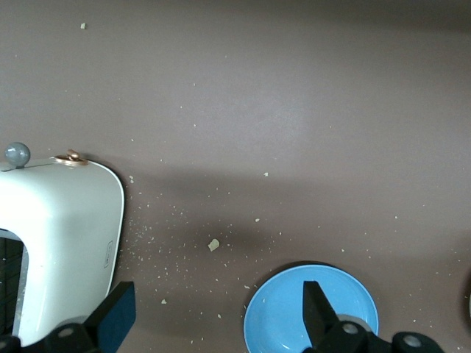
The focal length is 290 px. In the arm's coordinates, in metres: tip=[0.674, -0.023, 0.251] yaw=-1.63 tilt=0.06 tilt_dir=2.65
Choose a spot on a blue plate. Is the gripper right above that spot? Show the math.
Blue plate: at (274, 325)
Going straight down, the gripper lands at: (235, 196)
Error right in the image ≈ 0.055 m
Error up in the image ≈ -0.201 m
Image right, in the arm's axes = (cos(yaw), sin(yaw)) = (cos(-1.63), sin(-1.63)) = (-0.059, -0.998)
Image up, in the arm's axes = (-sin(yaw), cos(yaw)) = (0.998, -0.059)
Move = error right · image right + error up · image up = 0.055 · (-0.059, -0.998) + (-0.201) · (0.998, -0.059) = (-0.204, -0.043) m
Goal = tip + move = (0.674, -0.023) + (-0.204, -0.043) = (0.470, -0.066) m
Distance to move = √((-0.204)² + (-0.043)²) = 0.208 m
Lined up (within 0.02 m)? 0.208 ≥ 0.02, so no
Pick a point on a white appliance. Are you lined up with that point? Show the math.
White appliance: at (62, 201)
Going straight down, the gripper lands at: (235, 196)
Error right in the image ≈ -0.166 m
Error up in the image ≈ 0.026 m
Image right, in the arm's axes = (cos(yaw), sin(yaw)) = (cos(-1.63), sin(-1.63)) = (-0.059, -0.998)
Image up, in the arm's axes = (-sin(yaw), cos(yaw)) = (0.998, -0.059)
Move = error right · image right + error up · image up = -0.166 · (-0.059, -0.998) + 0.026 · (0.998, -0.059) = (0.036, 0.164) m
Goal = tip + move = (0.674, -0.023) + (0.036, 0.164) = (0.710, 0.141) m
Distance to move = √(0.036² + 0.164²) = 0.168 m
Lined up (within 0.02 m)? 0.168 ≥ 0.02, so no
